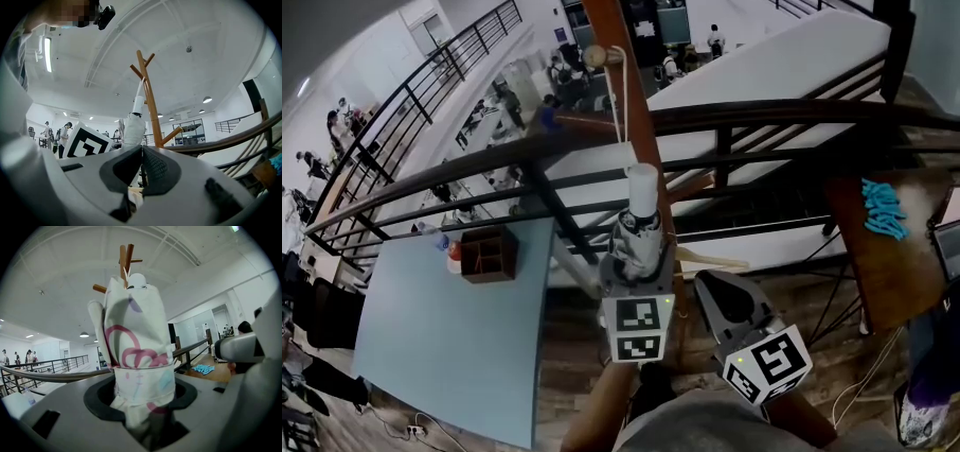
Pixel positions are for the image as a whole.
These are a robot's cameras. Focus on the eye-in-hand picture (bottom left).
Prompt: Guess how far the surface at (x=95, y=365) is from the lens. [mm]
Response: 6157 millimeters

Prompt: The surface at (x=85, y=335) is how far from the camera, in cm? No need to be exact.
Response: 322 centimeters

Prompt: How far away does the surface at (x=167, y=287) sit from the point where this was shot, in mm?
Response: 2703 millimeters

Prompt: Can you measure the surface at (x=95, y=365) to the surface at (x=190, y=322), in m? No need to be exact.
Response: 9.50 meters

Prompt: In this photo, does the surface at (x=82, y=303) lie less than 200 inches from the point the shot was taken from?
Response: yes

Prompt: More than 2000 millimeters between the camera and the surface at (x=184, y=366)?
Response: no

